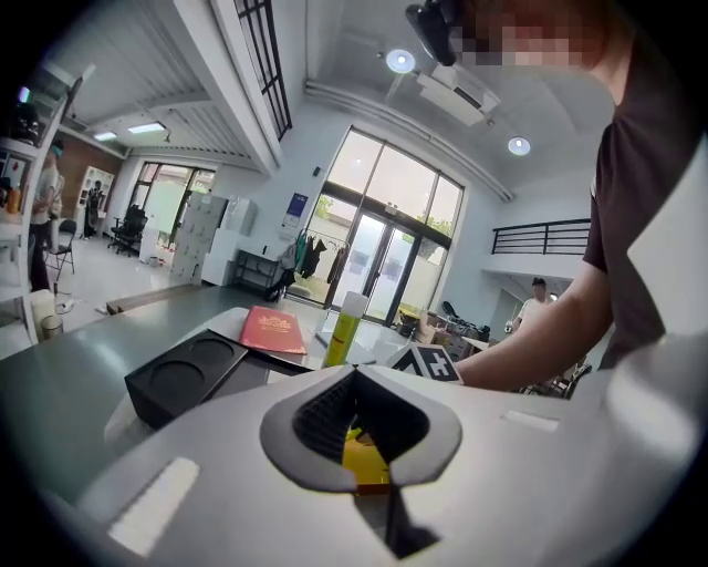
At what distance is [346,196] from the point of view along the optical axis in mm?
3467

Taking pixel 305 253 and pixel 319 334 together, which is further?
pixel 305 253

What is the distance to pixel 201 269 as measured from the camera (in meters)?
2.460

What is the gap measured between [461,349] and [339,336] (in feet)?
13.748

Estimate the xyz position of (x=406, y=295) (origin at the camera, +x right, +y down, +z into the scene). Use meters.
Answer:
(1.324, 0.303, 3.991)

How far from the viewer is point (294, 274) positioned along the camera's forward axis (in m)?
3.324

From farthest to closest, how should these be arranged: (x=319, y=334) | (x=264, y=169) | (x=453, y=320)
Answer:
(x=453, y=320)
(x=264, y=169)
(x=319, y=334)

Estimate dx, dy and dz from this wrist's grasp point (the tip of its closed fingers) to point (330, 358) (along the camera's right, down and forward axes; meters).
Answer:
(-0.065, 0.139, 0.292)

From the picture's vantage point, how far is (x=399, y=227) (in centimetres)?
377.0

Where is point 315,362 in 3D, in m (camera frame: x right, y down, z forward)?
(-0.095, 0.206, 0.402)

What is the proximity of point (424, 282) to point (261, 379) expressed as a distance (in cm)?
427.5

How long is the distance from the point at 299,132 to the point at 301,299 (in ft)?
12.321

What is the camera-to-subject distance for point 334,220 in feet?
11.573

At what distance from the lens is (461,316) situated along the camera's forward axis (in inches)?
155.18

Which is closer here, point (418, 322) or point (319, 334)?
point (319, 334)

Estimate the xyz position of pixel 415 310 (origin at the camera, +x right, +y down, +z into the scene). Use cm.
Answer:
(159.9, 71.1, 408.2)

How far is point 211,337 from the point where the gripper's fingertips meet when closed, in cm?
32.2

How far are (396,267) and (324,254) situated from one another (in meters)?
1.714

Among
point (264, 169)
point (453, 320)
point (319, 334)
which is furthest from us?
point (453, 320)

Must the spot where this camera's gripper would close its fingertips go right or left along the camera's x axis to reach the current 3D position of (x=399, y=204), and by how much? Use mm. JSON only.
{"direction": "right", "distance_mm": 1126}

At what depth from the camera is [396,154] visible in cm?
357.3

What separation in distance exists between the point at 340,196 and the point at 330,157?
2.874 ft

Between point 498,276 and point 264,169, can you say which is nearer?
point 264,169

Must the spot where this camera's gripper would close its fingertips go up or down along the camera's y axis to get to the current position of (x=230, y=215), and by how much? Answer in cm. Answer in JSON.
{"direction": "up", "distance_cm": 129.4}

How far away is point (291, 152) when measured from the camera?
2.889 meters

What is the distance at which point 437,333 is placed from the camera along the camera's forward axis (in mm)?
3167

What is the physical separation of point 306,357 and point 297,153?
13.153 ft
